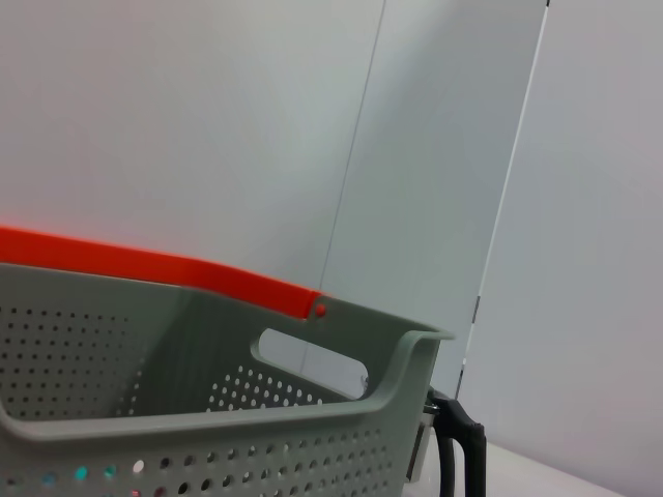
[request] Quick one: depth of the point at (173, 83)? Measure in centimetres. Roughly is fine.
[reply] 49 cm.
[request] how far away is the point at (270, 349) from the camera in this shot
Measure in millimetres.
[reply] 639 mm.
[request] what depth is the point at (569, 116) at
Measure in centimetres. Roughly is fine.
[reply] 93 cm.
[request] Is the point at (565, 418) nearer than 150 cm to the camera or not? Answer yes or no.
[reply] Yes.
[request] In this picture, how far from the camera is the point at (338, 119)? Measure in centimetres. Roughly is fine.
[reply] 64 cm.
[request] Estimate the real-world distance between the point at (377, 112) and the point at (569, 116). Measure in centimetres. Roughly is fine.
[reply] 38 cm.
